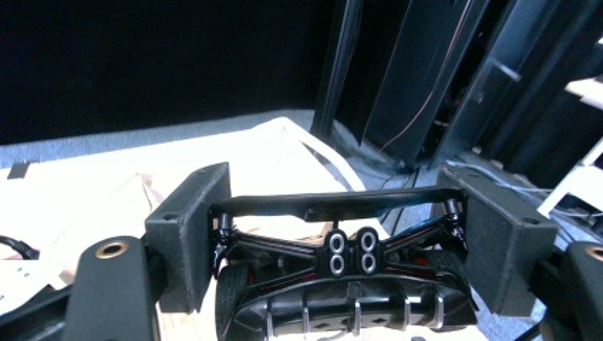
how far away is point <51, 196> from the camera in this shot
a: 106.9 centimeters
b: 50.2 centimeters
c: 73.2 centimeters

b: 50.2 centimeters

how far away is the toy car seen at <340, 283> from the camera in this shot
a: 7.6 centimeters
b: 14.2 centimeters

a: 7.6 centimeters

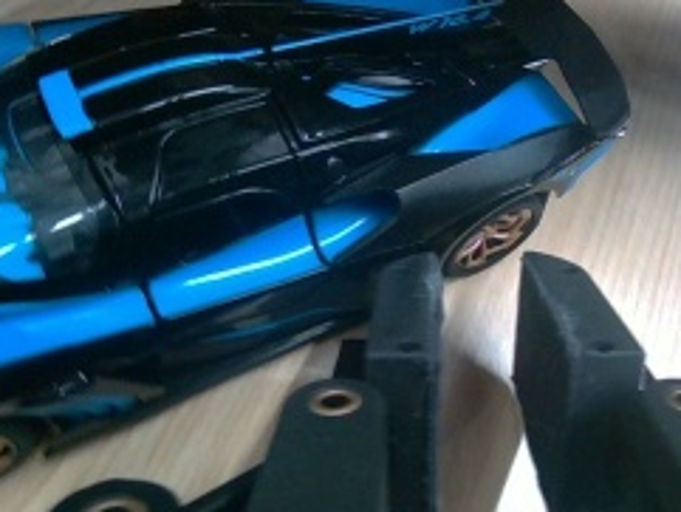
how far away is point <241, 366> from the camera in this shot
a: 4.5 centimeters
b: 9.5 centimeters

b: 9.5 centimeters

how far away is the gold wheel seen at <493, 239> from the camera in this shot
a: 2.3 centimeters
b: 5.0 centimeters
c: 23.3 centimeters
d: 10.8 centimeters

d: 10.8 centimeters

